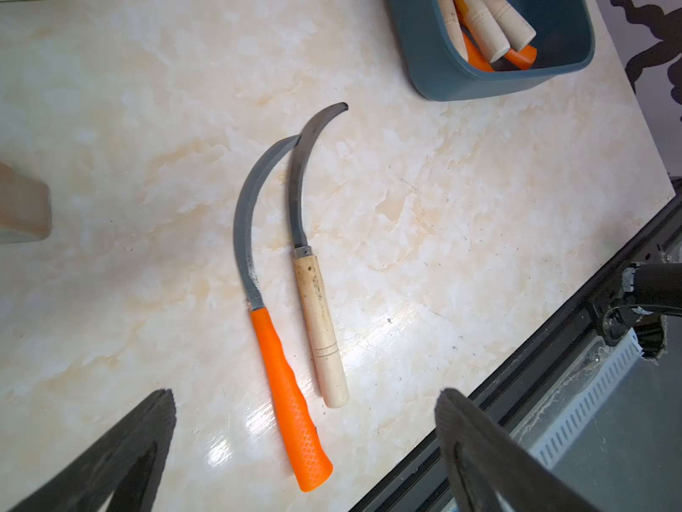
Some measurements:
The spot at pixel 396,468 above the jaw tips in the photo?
No.
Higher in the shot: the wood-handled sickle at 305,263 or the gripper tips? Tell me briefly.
In the shot, the wood-handled sickle at 305,263 appears higher than the gripper tips.
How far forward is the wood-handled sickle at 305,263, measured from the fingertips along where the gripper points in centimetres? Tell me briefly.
15.8 cm more.
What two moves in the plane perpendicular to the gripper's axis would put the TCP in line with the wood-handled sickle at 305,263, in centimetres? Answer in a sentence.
Move the gripper 0.4 cm right and 4.1 cm down.
